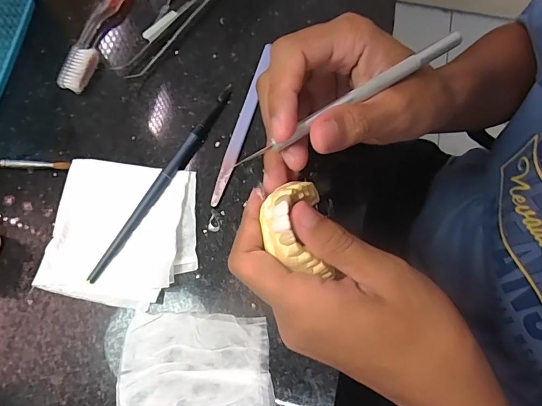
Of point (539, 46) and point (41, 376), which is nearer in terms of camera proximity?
point (41, 376)

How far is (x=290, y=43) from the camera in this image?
0.607ft

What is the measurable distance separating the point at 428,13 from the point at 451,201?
106.9cm

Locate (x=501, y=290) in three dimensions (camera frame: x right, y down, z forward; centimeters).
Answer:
(19.6, 7.5, 32.8)

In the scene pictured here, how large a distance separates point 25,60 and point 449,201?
1.426 feet

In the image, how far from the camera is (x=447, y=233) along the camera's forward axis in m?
0.428

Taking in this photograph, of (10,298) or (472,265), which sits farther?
(472,265)

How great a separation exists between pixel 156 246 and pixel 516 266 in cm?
28.6

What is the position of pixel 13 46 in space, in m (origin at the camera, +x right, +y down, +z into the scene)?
(-0.202, -0.123, 0.303)

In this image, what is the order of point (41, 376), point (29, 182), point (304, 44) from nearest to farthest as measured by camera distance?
1. point (304, 44)
2. point (41, 376)
3. point (29, 182)

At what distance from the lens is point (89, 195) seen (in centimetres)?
26.4

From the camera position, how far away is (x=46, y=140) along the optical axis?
286 millimetres

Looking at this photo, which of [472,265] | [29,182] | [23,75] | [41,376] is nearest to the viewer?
[41,376]

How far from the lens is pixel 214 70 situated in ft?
0.996

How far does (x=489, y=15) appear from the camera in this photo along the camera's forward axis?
4.056ft

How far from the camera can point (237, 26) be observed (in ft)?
1.033

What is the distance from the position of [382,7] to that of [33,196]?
30.5cm

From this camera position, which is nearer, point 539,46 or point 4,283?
point 4,283

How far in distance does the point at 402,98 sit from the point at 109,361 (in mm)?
229

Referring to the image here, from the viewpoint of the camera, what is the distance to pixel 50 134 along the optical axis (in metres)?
0.288

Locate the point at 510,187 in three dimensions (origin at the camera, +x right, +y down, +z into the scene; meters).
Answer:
(0.197, -0.013, 0.317)

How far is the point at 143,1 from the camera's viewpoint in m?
0.327

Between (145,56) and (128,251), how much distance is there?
158 mm
